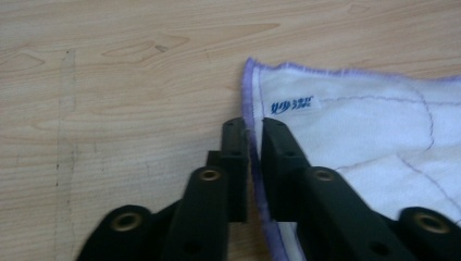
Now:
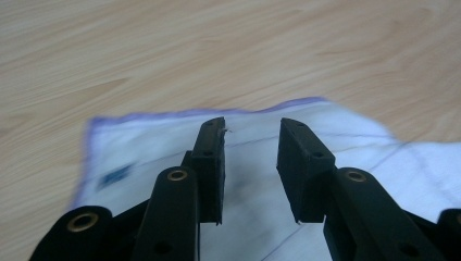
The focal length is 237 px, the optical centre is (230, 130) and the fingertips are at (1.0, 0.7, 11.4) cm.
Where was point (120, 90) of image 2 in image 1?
[272, 35]
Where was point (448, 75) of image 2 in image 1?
out of view
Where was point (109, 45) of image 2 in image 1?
out of view
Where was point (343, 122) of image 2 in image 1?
out of view
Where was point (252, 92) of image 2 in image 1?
[410, 63]
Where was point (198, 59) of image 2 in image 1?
[348, 20]
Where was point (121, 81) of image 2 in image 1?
[272, 25]
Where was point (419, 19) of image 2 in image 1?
out of view
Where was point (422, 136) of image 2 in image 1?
out of view
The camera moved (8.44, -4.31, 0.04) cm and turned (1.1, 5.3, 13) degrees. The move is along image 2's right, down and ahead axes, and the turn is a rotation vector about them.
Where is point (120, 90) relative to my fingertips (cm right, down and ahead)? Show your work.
In image 1: (272, 35)
Lens distortion: small
With the camera's turn undone = (272, 35) rotated by (-1.1, -5.3, -13) degrees = (228, 36)
Shift in x = 228 − 120 = 108 px
Pixels from centre = 228 − 230 = -2 px
Depth = (focal length × move right − pixels from centre × move ahead) / shift = (237 × 8.44 − (-2) × 0.04) / 108 = (2000.28 − (-0.08)) / 108 = 2000.36 / 108 = 18.5 cm
Right of the camera = (x − centre x) × depth / focal length = (120 − 230) × 18.5 / 237 = -8.6 cm
Down from the camera = (y − centre y) × depth / focal length = (90 − 130) × 18.5 / 237 = -3.1 cm
From the fingertips = (right, down, depth) − fingertips = (-8.6, -3.1, 18.5) − (1.0, 0.7, 11.4) = (-9.6, -3.8, 7.1) cm
Between the fingers? no
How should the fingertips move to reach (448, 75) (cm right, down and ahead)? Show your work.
In image 1: out of view, so can't triangulate
Depth by eye ≈ 19.4 cm
Right of the camera ≈ 18.0 cm
Down from the camera ≈ -4.6 cm
From the fingertips = (right, down, depth) − fingertips = (18.0, -4.6, 19.4) − (1.0, 0.7, 11.4) = (17.0, -5.3, 8.0) cm
Between the fingers? no
